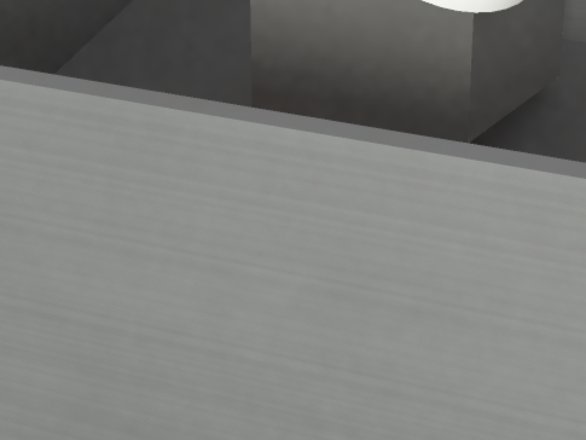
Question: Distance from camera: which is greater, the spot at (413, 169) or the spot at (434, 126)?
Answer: The spot at (434, 126).

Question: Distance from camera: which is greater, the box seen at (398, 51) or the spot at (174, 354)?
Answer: The box seen at (398, 51).

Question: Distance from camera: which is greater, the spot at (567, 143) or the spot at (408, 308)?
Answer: The spot at (567, 143).

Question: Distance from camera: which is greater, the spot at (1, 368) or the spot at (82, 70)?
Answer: The spot at (82, 70).

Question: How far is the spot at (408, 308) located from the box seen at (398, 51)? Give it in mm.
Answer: 232mm.

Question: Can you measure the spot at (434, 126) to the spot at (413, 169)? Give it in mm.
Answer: 242mm.

